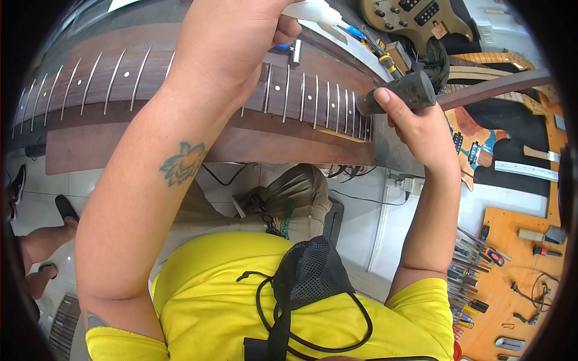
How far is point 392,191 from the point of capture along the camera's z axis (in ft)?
2.56

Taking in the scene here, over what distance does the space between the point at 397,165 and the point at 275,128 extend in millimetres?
344

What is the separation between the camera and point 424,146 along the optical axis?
16.8 cm

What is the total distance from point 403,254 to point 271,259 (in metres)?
0.27

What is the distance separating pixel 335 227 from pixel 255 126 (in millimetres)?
918

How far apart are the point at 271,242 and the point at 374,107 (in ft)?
1.06

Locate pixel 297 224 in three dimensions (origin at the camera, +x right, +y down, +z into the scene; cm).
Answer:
(2.2, 9.7, 51.2)

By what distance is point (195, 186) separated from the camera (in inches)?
16.47

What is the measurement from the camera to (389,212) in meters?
0.79

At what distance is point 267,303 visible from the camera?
217 millimetres

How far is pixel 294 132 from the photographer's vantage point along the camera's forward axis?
21.7cm

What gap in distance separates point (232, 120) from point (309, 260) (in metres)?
0.20

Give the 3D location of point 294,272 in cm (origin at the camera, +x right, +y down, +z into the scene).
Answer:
(0.7, 11.2, 23.6)

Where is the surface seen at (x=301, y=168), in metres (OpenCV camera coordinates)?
(0.041, -0.076, 0.641)

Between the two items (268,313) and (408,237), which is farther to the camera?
(408,237)

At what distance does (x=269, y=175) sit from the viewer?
3.453 ft

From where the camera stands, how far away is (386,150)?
36.3 cm

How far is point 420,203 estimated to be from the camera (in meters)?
0.25

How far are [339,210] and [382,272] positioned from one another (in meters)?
0.42
